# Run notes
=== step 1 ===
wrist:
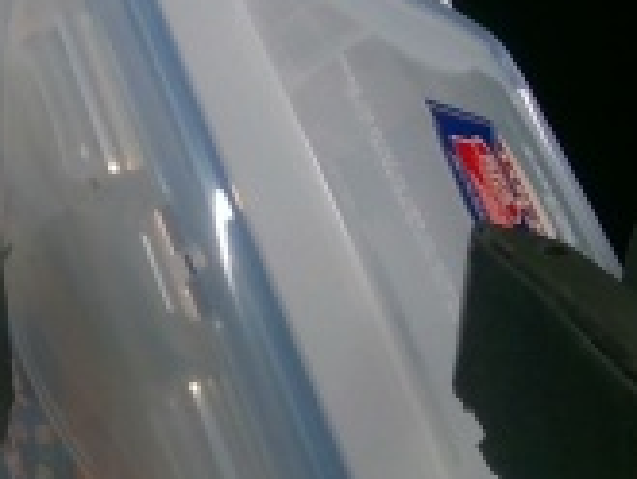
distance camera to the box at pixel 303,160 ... 10.9 centimeters
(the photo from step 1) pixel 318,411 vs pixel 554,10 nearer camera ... pixel 318,411
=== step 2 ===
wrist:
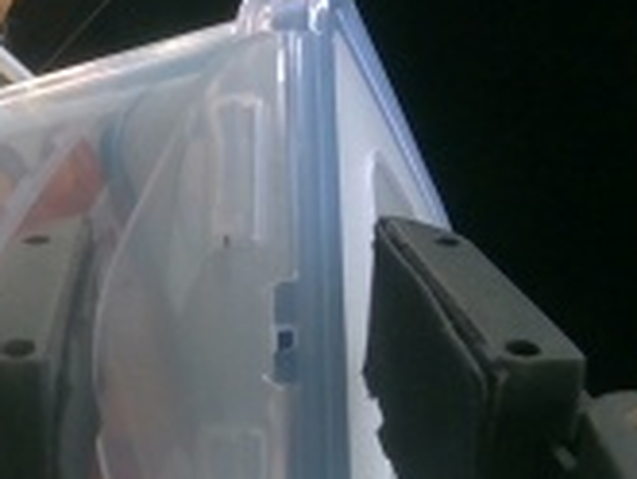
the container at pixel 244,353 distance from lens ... 10.1 centimeters
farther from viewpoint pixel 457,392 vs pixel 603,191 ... pixel 603,191
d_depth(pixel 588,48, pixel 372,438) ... 146.6 centimeters
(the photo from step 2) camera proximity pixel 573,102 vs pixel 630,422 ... pixel 630,422
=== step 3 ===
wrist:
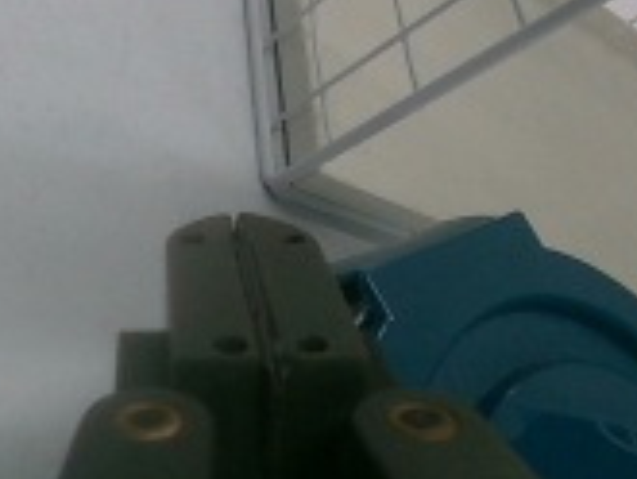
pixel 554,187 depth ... 29.9 centimeters
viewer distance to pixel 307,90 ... 22.0 centimeters
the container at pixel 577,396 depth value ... 13.5 centimeters
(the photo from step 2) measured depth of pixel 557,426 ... 8.1 centimeters
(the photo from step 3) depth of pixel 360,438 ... 7.2 centimeters
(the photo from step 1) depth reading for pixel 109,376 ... 8.9 centimeters
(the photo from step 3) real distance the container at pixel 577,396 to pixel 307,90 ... 11.3 centimeters
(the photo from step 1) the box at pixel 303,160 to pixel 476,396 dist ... 3.5 centimeters
